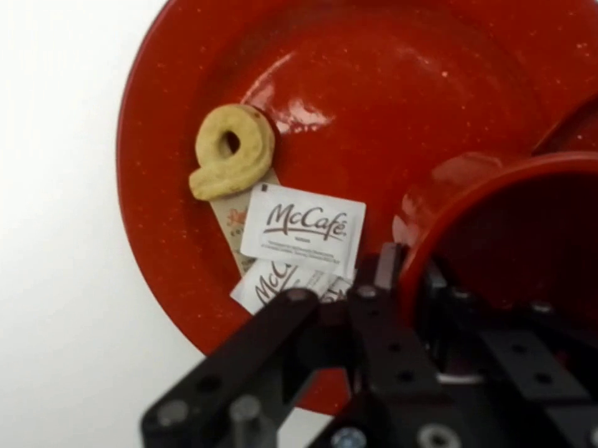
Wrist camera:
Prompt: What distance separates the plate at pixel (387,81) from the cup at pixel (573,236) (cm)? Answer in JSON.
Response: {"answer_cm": 11.7}

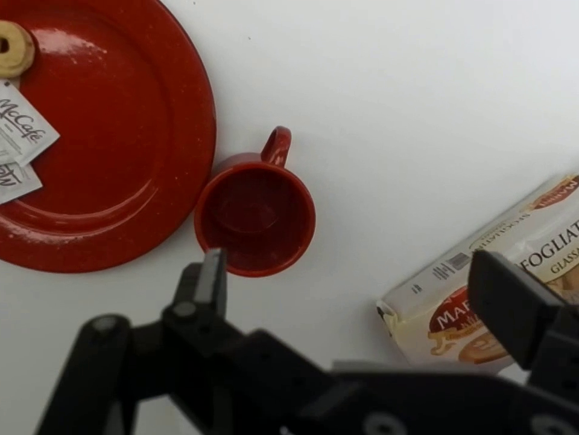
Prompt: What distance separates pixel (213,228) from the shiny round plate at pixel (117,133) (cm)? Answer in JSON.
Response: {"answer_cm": 11.9}

